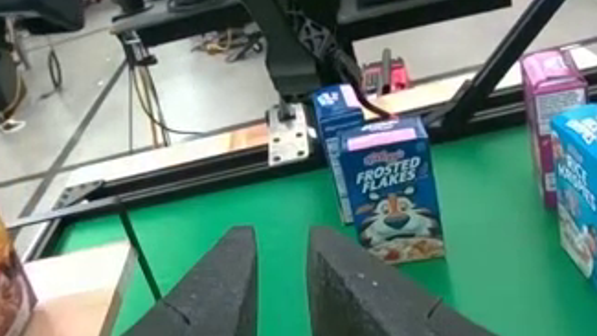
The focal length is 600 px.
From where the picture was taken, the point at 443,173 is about 65.5 cm away.
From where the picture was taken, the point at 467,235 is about 55.8 cm away.
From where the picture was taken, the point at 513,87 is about 74.1 cm away.
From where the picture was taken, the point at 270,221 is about 64.8 cm away.
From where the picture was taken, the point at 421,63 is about 280.5 cm away.
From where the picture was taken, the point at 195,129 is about 297.1 cm away.
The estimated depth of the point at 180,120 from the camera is 311.9 cm.
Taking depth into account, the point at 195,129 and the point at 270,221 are 238.9 cm apart.
